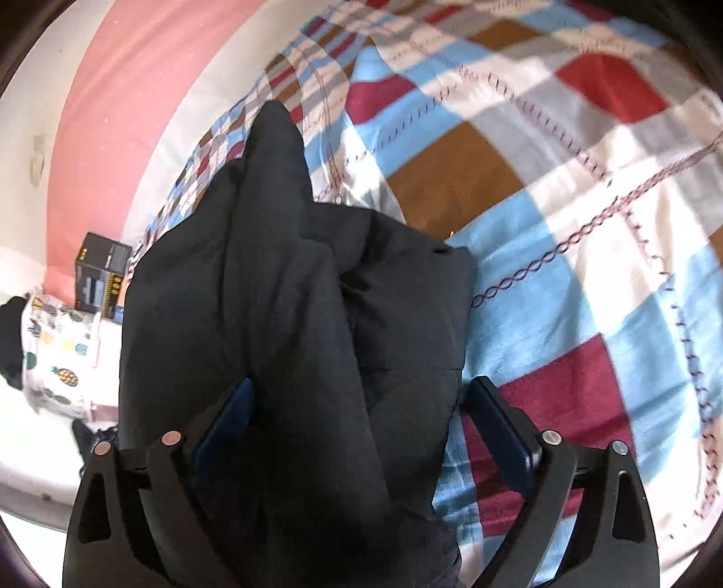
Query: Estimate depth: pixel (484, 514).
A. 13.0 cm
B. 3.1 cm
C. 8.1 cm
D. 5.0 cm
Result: C.
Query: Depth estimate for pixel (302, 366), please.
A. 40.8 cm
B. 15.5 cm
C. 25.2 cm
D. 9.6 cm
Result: D.
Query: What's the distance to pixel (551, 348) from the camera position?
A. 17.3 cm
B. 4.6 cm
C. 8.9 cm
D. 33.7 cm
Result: C.
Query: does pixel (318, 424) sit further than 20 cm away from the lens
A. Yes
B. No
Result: B.
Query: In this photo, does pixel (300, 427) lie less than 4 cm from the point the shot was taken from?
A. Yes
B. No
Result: B.
